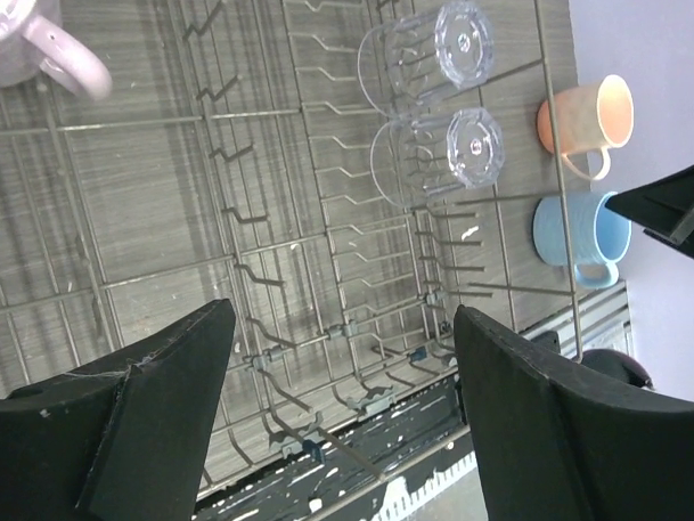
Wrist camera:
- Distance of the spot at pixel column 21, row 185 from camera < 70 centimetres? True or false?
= true
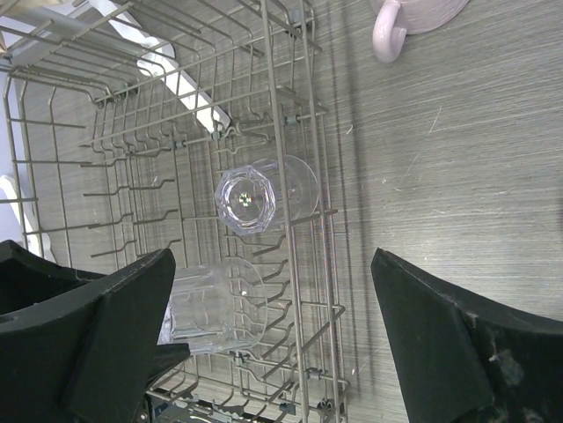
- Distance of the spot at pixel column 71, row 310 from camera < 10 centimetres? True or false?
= true
